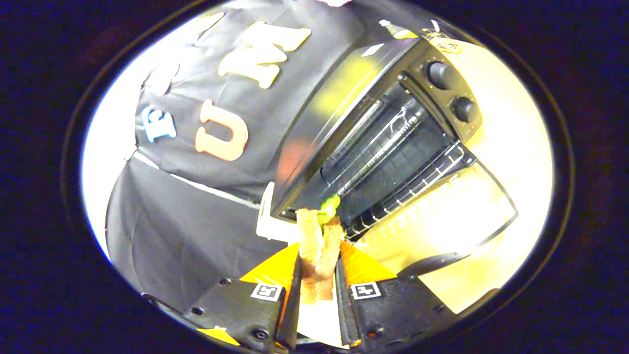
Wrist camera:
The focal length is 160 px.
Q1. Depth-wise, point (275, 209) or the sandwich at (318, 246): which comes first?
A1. The sandwich at (318, 246)

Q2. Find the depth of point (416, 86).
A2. About 10 centimetres

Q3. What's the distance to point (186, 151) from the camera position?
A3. About 64 centimetres

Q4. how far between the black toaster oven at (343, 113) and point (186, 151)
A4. About 92 centimetres

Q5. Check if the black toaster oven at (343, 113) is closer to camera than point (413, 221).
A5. Yes

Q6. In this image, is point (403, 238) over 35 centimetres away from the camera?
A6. No

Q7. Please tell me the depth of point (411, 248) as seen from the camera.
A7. About 18 centimetres

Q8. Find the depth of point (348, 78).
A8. About 16 centimetres

